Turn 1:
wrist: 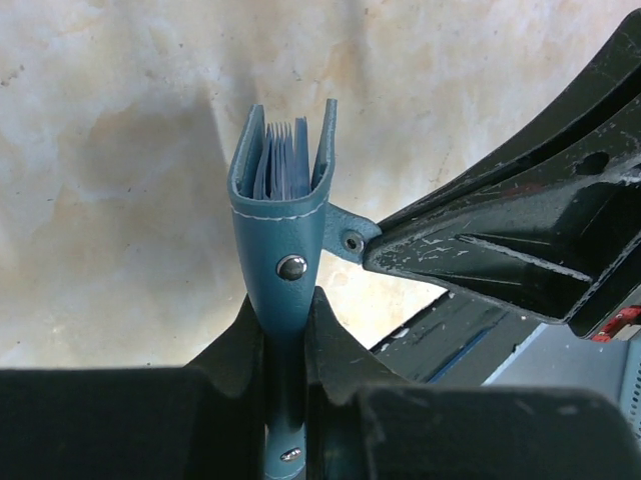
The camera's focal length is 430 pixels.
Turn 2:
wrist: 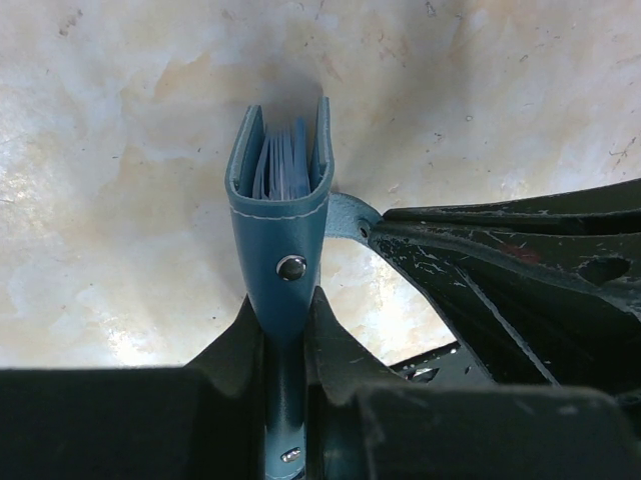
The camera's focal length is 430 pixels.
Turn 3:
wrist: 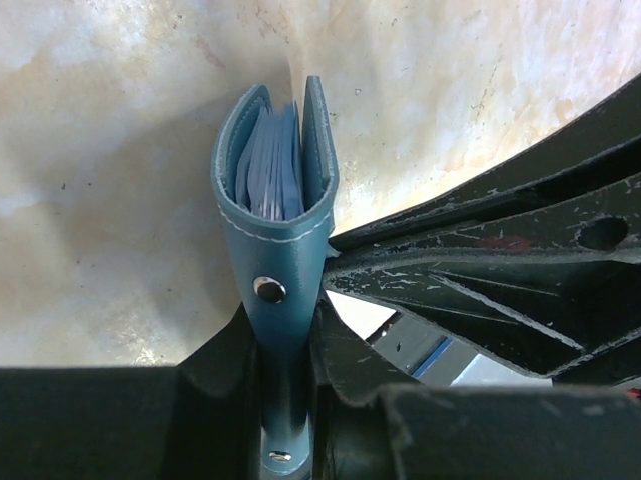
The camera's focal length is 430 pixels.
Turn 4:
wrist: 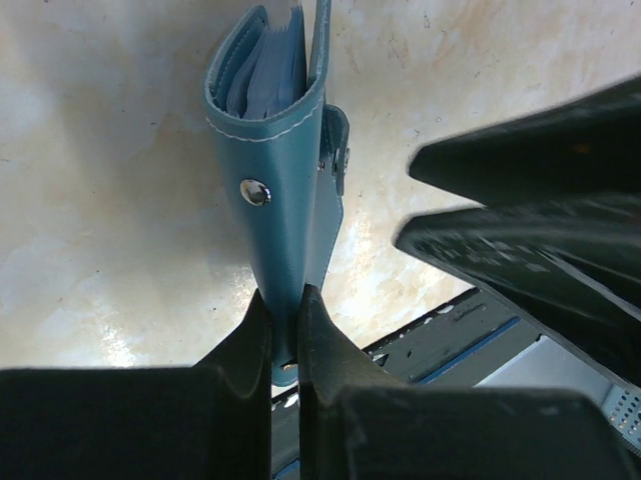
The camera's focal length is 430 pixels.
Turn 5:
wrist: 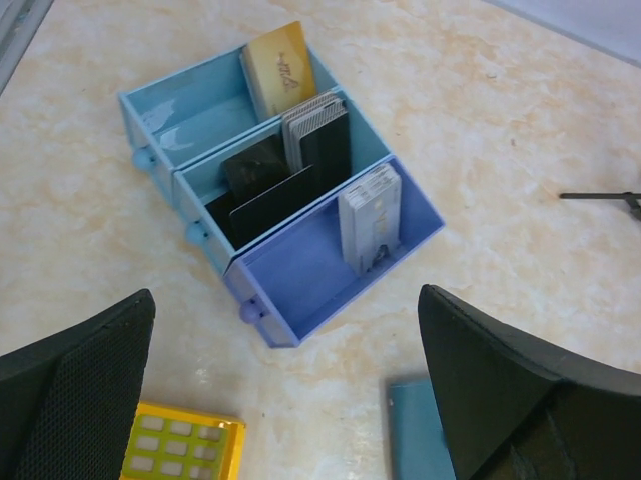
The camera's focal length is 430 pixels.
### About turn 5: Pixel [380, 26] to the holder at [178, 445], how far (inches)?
18.9 inches.

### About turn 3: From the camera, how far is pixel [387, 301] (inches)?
5.8 inches.

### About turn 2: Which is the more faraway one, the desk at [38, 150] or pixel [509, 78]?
Pixel [509, 78].

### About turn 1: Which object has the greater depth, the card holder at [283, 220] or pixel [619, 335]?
Pixel [619, 335].

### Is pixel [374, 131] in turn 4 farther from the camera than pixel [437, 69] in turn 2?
Yes.

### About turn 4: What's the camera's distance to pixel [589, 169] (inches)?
4.9 inches.

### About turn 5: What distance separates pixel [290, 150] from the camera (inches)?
14.1 inches.

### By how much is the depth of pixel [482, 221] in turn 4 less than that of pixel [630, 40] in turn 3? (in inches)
9.1 inches.

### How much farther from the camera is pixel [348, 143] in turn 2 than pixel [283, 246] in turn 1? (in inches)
3.0 inches.

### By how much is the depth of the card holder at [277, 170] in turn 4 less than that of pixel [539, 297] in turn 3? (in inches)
1.9 inches.

